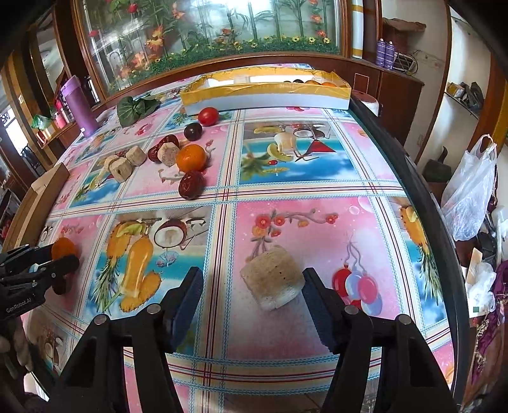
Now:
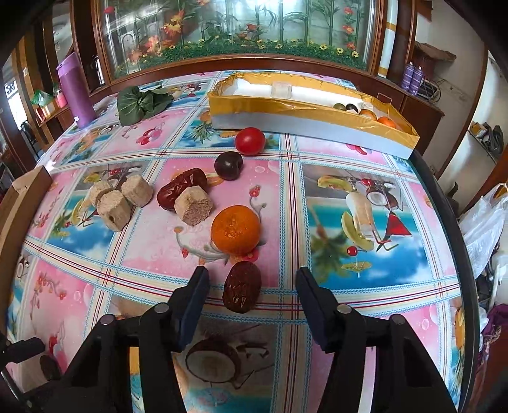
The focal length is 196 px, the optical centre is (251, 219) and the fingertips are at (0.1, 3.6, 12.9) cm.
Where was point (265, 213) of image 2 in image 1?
[214, 152]
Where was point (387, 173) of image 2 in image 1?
[320, 119]
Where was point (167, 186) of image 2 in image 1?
[153, 147]
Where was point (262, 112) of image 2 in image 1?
[217, 97]
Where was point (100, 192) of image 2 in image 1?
[111, 160]
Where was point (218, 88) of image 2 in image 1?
[189, 87]
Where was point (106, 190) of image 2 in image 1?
[115, 158]
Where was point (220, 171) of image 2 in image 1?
[188, 136]
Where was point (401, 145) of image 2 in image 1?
[335, 97]
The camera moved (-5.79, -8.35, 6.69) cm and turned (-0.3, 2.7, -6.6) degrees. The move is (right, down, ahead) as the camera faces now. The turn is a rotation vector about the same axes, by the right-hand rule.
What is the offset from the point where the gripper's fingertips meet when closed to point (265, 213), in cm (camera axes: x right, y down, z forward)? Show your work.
In image 1: (214, 152)
Lens distortion: too large to triangulate
Estimated depth ≈ 15.7 cm
Right of the camera = (x − centre x) × depth ÷ focal length = (265 − 251) × 15.7 ÷ 196 = 1.1 cm
Down from the camera = (y − centre y) × depth ÷ focal length = (213 − 219) × 15.7 ÷ 196 = -0.5 cm
From the fingertips = (right, down, depth) − fingertips = (1.1, -0.5, 15.7) − (0.1, 3.6, 12.9) = (1.0, -4.1, 2.8) cm
Would the fingertips close on that exact spot? no
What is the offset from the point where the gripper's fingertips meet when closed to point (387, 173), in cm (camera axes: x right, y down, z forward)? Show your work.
In image 1: (320, 119)
Lens distortion: too large to triangulate
Estimated depth ≈ 19.1 cm
Right of the camera ≈ 16.7 cm
Down from the camera ≈ -5.6 cm
From the fingertips = (right, down, depth) − fingertips = (16.7, -5.6, 19.1) − (0.1, 3.6, 12.9) = (16.6, -9.2, 6.2) cm
Would the fingertips close on that exact spot? no
